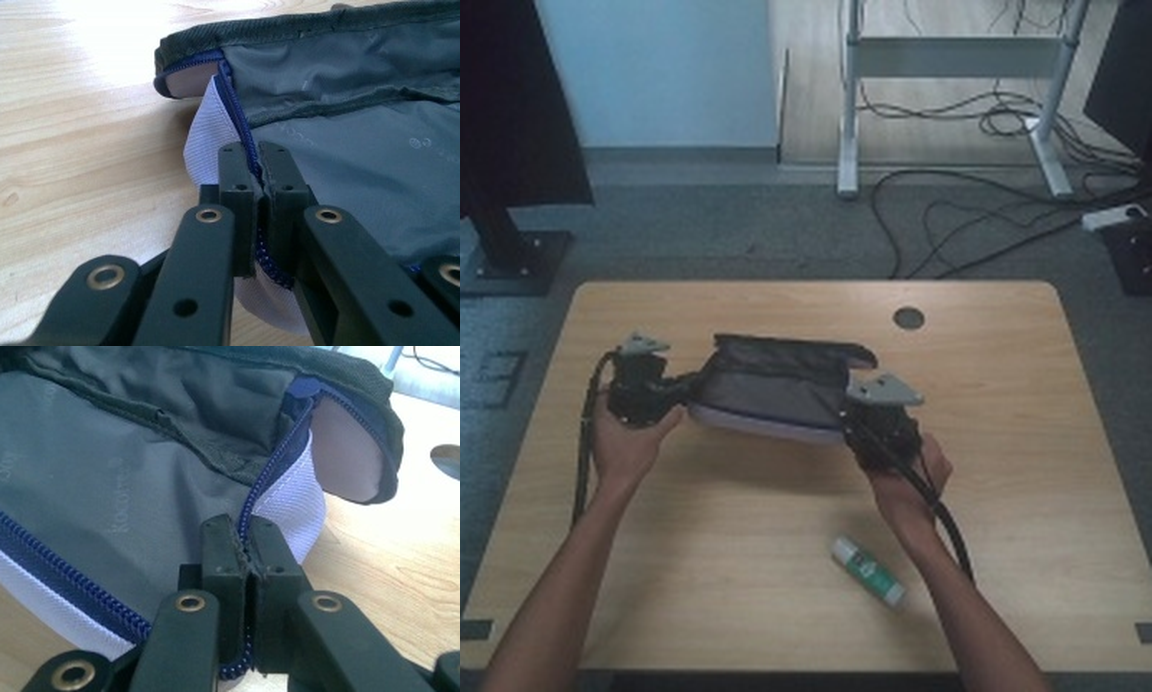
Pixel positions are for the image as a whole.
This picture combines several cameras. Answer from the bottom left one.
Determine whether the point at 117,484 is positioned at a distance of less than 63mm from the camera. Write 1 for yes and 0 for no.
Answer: 0
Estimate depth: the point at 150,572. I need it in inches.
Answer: 4.3
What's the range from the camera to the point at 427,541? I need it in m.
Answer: 0.249
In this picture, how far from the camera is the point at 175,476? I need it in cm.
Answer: 14.8
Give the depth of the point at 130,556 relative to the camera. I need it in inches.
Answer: 4.5
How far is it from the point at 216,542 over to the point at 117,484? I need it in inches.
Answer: 2.8
